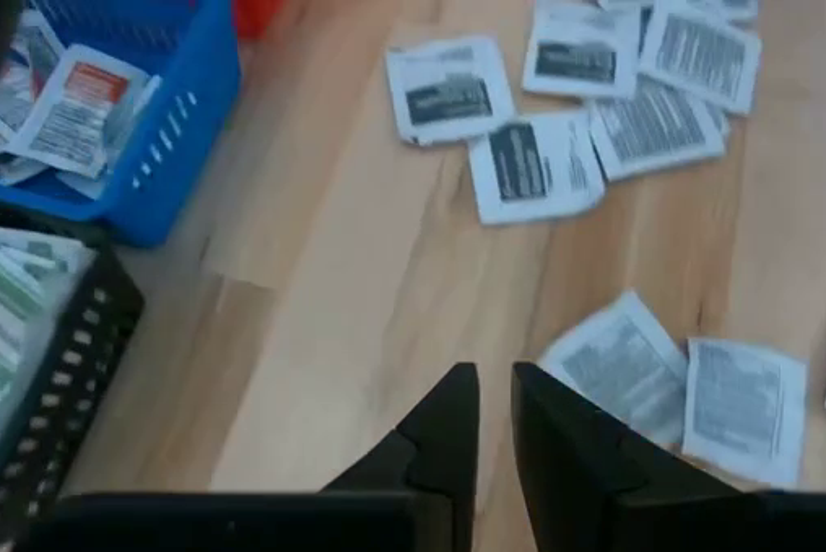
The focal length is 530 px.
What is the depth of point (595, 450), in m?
0.068
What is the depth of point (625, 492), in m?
0.058
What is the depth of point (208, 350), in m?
0.204
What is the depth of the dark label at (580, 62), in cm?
25.1
